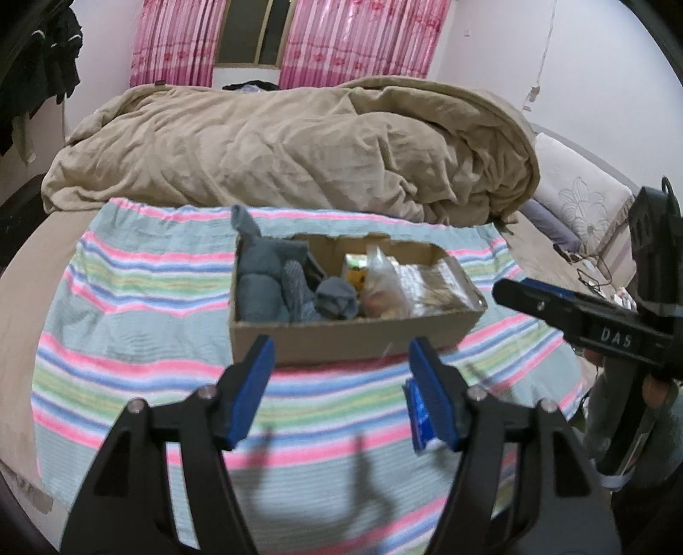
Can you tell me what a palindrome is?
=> A palindrome is a word or phrase that reads the same forwards and backwards, such as 'level'.
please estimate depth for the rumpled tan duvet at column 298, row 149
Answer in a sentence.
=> The rumpled tan duvet at column 298, row 149 sits about 41.6 centimetres away.
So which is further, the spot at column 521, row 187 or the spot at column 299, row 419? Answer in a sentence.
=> The spot at column 521, row 187 sits farther back.
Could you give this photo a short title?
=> Gripper view of a bedroom
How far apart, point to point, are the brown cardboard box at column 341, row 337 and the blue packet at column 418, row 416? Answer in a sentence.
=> I'd say 10.0 centimetres.
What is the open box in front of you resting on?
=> A striped blanket on the bed
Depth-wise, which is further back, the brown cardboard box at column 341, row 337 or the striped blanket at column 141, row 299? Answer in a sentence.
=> The striped blanket is the farther one.
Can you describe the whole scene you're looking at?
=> I'm looking at a bed in a room with white walls and pink patterned curtains at the window. A bunched-up tan duvet lies at the far side, and on the striped cloth nearer to me sits an open cardboard box holding grey fabric and plastic-wrapped items. My gripper's two fingers are at the bottom of the view, and another dark gripper device is held at the right.
